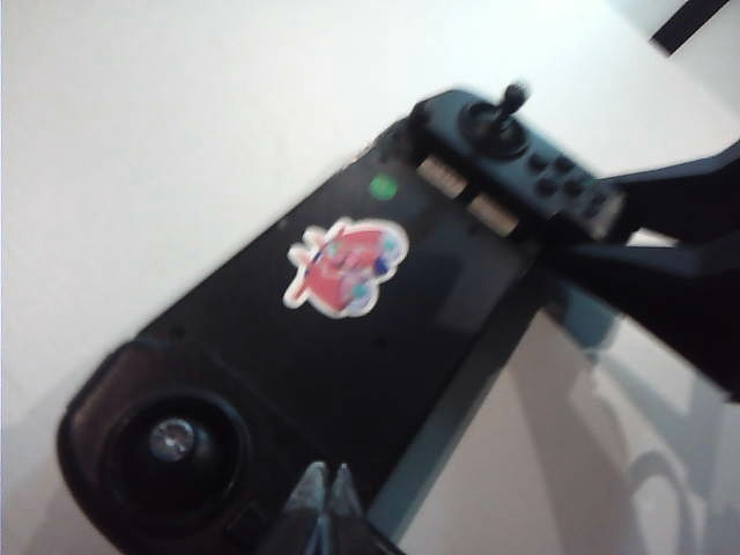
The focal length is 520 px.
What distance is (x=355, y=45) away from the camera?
0.271m

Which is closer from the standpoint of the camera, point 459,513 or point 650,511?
point 459,513

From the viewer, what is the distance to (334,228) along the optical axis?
18.3 centimetres

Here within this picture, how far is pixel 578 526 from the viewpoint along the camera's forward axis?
0.652ft

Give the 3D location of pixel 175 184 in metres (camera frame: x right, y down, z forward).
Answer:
(-0.076, -0.035, 0.197)

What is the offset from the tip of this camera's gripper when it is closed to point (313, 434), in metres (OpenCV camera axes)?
(-0.009, 0.004, 0.048)

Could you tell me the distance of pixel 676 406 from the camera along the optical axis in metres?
0.246

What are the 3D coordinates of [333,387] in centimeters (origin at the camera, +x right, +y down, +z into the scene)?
(-1.3, 3.2, 15.2)

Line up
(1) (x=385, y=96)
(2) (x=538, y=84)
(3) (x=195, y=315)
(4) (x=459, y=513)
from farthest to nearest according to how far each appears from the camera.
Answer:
(2) (x=538, y=84), (1) (x=385, y=96), (4) (x=459, y=513), (3) (x=195, y=315)

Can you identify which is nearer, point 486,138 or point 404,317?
point 404,317

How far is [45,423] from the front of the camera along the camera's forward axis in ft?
0.487

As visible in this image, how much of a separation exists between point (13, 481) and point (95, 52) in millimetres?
159

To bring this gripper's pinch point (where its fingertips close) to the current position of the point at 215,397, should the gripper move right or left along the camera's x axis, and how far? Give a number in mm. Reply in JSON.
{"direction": "left", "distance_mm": 33}

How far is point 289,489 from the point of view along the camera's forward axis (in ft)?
0.433

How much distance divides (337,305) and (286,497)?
0.194ft

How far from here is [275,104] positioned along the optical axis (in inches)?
9.17

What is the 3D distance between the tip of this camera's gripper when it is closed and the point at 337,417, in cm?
5.3

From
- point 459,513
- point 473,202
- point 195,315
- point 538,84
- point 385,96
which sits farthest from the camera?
point 538,84

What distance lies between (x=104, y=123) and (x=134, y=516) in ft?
0.472

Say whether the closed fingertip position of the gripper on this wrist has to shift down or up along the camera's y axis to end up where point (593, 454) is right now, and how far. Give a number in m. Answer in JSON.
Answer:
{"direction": "down", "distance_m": 0.034}

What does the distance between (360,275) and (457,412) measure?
0.067 metres

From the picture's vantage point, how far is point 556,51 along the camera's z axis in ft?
1.139

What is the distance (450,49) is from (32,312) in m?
0.248

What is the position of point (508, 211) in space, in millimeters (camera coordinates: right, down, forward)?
(52, -27, 212)

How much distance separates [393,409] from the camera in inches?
6.10

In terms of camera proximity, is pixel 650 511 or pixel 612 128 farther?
pixel 612 128
